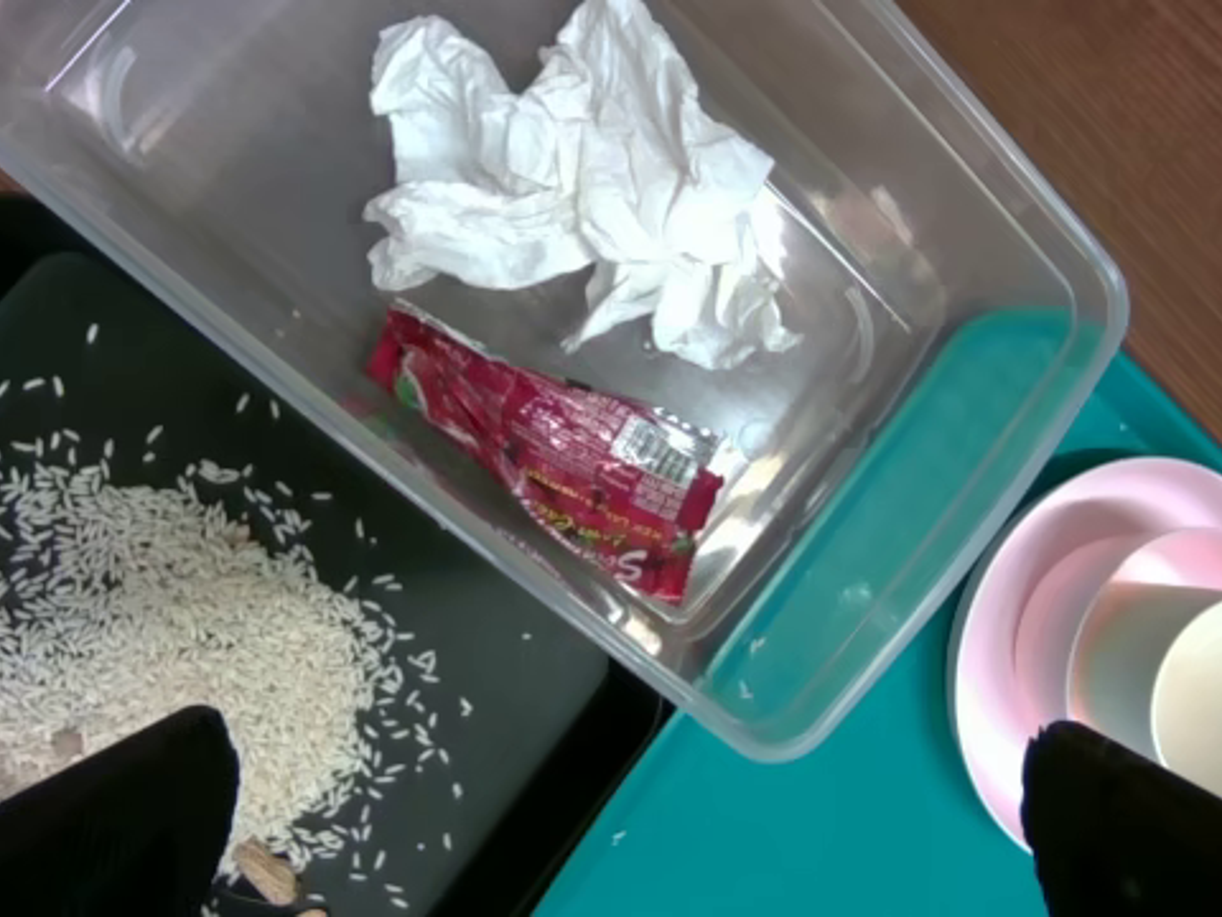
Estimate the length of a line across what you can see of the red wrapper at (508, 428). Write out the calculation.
Real size ~ 13.2 cm
Edge pixels: (373, 357), (702, 529)
Size in pixels = sqrt((702 - 373)**2 + (529 - 357)**2) = 371 px
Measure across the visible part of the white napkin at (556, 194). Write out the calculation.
Real size ~ 13.2 cm
Edge pixels: (367, 215), (767, 172)
Size in pixels = sqrt((767 - 367)**2 + (215 - 172)**2) = 402 px
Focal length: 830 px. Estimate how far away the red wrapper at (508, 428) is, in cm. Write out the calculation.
Depth = focal length * real size / size in pixels = 830 * 13.2 / 371 = 29.5 cm
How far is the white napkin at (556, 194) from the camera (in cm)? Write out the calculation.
Depth = focal length * real size / size in pixels = 830 * 13.2 / 402 = 27.3 cm
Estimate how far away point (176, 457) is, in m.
0.286
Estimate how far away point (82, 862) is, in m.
0.070
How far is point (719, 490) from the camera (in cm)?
32.2
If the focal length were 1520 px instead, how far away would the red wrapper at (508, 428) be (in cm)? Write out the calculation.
Depth = focal length * real size / size in pixels = 1520 * 13.2 / 371 = 54.1 cm
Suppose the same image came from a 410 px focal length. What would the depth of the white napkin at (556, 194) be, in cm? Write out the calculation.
Depth = focal length * real size / size in pixels = 410 * 13.2 / 402 = 13.5 cm
